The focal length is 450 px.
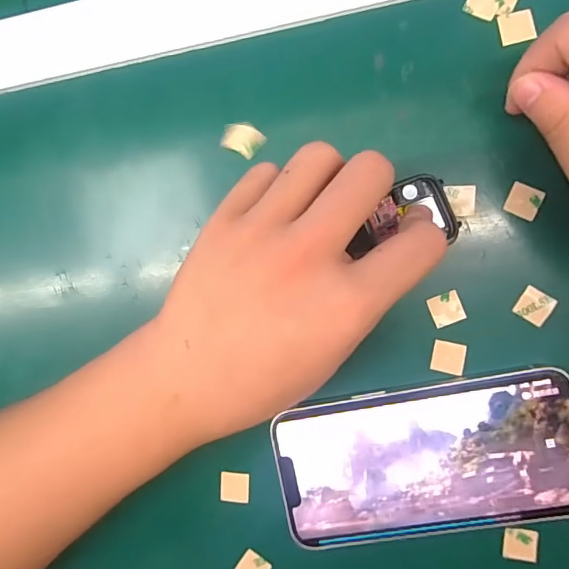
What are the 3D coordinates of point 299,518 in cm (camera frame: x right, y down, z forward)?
(0.7, 11.8, 23.7)

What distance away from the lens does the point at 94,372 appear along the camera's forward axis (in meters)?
0.200

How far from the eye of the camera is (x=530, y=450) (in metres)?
0.228

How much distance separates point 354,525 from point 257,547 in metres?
0.055

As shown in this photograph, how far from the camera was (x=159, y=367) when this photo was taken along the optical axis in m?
0.189

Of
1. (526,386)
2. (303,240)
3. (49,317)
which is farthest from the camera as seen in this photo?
(49,317)

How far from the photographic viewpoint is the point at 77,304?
0.814ft

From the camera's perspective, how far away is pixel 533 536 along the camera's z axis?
238 millimetres

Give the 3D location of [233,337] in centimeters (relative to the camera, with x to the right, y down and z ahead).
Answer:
(-2.0, 2.0, 17.4)

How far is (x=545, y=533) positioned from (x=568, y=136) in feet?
0.618

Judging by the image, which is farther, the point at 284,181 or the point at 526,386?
the point at 526,386

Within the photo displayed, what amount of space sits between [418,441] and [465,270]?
0.087 m

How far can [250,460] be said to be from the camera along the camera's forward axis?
24.5cm

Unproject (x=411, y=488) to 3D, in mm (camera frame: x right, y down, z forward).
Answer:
(62, 99, 232)

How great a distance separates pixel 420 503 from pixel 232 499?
9.6 centimetres

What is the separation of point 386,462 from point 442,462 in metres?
0.027

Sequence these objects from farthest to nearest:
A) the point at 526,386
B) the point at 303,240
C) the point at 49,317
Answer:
1. the point at 49,317
2. the point at 526,386
3. the point at 303,240

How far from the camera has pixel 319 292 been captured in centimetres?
16.6

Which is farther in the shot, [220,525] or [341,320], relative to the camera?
[220,525]

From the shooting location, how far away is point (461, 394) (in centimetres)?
23.0

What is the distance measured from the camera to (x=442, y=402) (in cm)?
23.1

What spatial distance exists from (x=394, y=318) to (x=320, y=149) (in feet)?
0.311

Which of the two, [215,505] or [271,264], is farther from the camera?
[215,505]
